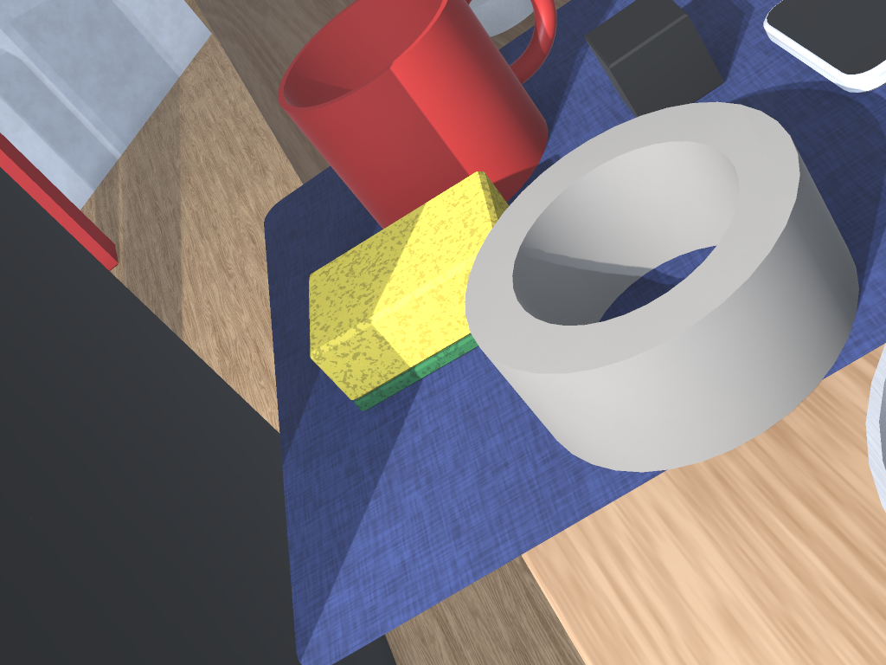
What is the distance between the camera and the sponge at <402, 295>?
[1] 59.5 cm
[2] 42.2 cm
[3] 30.0 cm
[4] 21.3 cm
-> [2] 42.2 cm
Does pixel <433, 109> appear closer to the camera than pixel <532, 400> in this picture?
[1] No
[2] Yes
-> [1] No
Which sits further from the lens, pixel <135, 184> or pixel <683, 235>?
[1] pixel <135, 184>
[2] pixel <683, 235>
-> [1] pixel <135, 184>
distance the cube at <654, 56> and the sponge at <402, 295>
[1] 23.9 cm
[2] 13.7 cm
-> [2] 13.7 cm
What's the depth to the cube at <654, 56>?
[1] 27.2 cm
[2] 44.9 cm
-> [2] 44.9 cm
Depth estimate for pixel <223, 115>, please.
[1] 470.8 cm
[2] 313.0 cm
-> [2] 313.0 cm
Using depth, how far is pixel <683, 235> from pixel <830, 194>?
[1] 10.1 cm
[2] 4.9 cm
-> [2] 4.9 cm
How long would a straight line from pixel <135, 184> to pixel <532, 400> be?
[1] 568.5 cm
[2] 296.8 cm
[3] 80.9 cm
[4] 154.9 cm
-> [2] 296.8 cm
